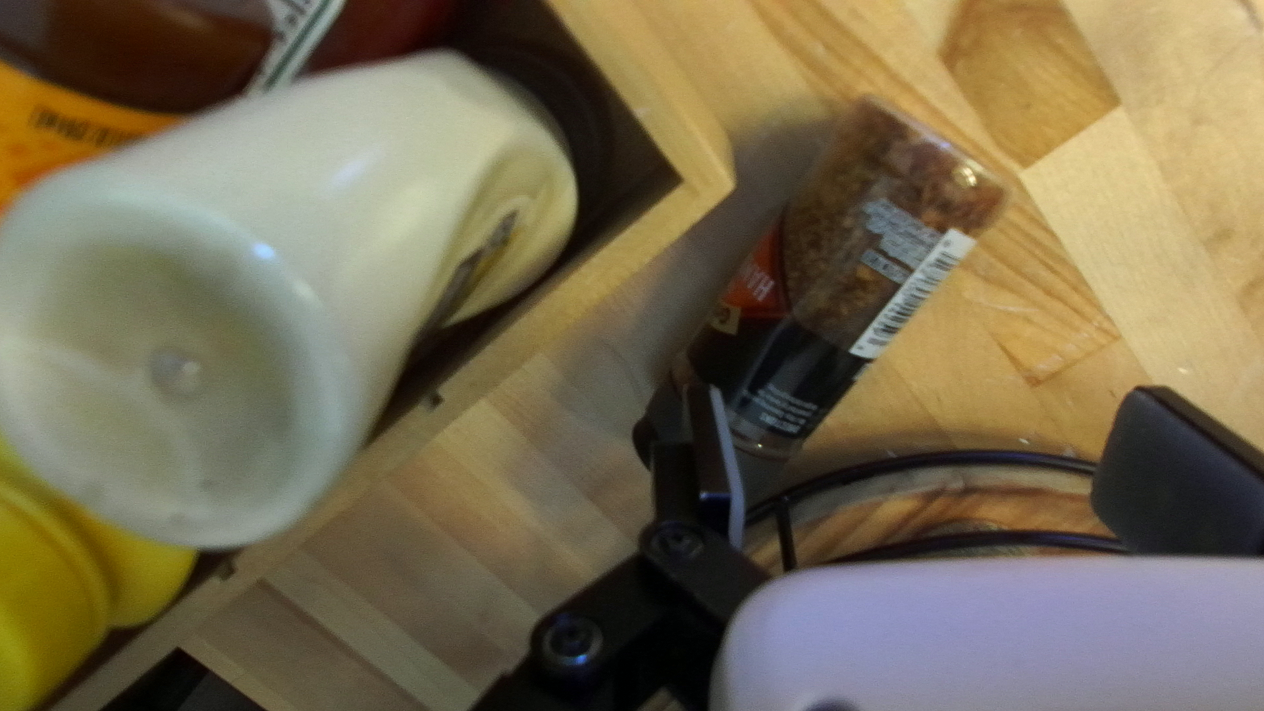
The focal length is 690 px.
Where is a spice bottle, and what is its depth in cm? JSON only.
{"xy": [866, 243], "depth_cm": 15.9}
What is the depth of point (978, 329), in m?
0.209
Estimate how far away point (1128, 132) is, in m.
0.181
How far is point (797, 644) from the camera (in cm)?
7.3
